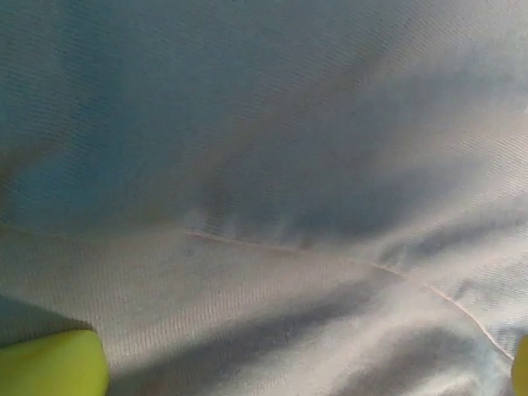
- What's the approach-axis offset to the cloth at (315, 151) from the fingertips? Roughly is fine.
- 3 centimeters.
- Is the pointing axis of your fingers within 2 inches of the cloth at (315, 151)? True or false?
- True.
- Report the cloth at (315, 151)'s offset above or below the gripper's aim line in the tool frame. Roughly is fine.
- 3 centimeters up.
